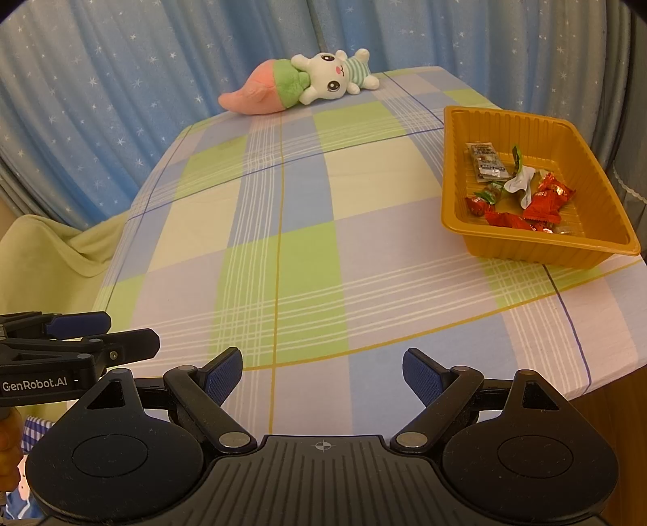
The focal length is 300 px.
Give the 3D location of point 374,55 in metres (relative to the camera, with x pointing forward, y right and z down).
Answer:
(0.726, 0.159, -0.680)

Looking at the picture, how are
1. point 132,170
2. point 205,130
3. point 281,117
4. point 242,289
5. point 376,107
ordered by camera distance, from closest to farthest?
point 242,289 < point 376,107 < point 281,117 < point 205,130 < point 132,170

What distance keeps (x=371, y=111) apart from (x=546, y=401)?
0.604 meters

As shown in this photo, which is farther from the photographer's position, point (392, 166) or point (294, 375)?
point (392, 166)

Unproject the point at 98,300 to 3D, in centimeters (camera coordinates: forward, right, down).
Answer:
(41.5, -37.8, 3.4)

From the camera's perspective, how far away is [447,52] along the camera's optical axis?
28.32 inches

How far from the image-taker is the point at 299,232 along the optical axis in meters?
0.378

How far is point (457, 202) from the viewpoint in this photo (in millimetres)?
269

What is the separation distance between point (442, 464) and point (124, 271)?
533 mm

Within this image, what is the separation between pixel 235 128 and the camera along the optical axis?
0.656 metres

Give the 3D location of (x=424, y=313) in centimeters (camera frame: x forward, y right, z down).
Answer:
(27.1, 9.6, 3.1)

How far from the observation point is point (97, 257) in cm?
106.0

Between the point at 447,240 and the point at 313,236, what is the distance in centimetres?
15.7

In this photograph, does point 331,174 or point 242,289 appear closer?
point 242,289

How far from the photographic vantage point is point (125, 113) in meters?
0.751

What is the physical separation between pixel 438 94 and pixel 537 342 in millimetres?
559

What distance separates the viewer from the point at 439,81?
58.5 centimetres

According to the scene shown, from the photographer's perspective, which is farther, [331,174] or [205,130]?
[205,130]

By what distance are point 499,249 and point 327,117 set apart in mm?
458

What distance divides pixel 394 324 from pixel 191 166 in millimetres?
558

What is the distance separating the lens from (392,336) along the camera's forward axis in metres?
0.267

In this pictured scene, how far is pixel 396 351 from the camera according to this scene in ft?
0.844

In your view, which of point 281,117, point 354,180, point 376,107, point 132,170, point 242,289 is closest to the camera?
point 242,289
